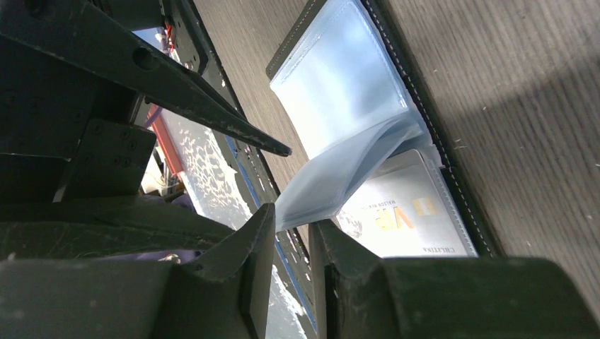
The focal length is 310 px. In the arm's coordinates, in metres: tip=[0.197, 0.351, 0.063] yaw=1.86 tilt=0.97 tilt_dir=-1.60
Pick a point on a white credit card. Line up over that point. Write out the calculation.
White credit card: at (396, 218)
Going straight down, the gripper lands at: (290, 210)
Offset right in the picture ≈ 0.030 m
Offset up in the picture ≈ -0.009 m
Picture right, in the arm's axes = (cos(yaw), sin(yaw)) = (cos(1.86), sin(1.86)) = (-0.285, 0.958)
Picture up, in the arm's axes = (-sin(yaw), cos(yaw)) = (-0.958, -0.285)
Move = offset right × picture right + offset up × picture up = 0.030 × (-0.285, 0.958) + (-0.009) × (-0.958, -0.285) = (0.000, 0.031) m
Target = tip + move = (0.197, 0.351) + (0.000, 0.031) = (0.197, 0.382) m
Length of the move = √(0.000² + 0.031²) = 0.031 m
Lined up before moving (within 0.02 m)? 0.031 ≥ 0.02, so no
